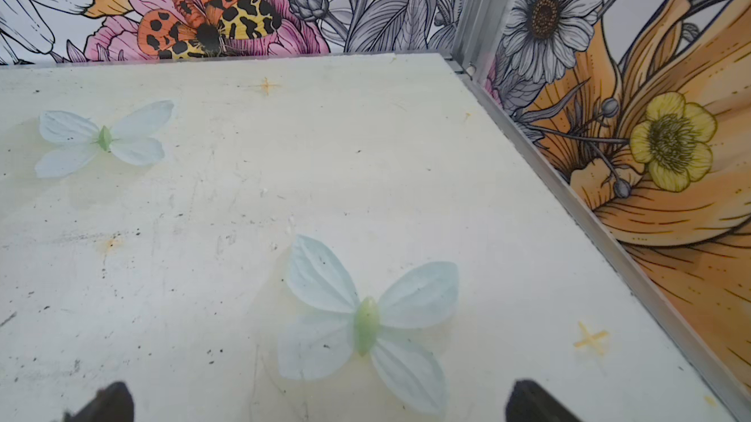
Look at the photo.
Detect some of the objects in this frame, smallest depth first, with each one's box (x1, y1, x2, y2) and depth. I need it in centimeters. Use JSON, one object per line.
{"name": "pale green butterfly", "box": [278, 236, 459, 414], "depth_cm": 19.8}
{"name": "pale green butterfly", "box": [35, 100, 173, 178], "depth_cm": 29.8}

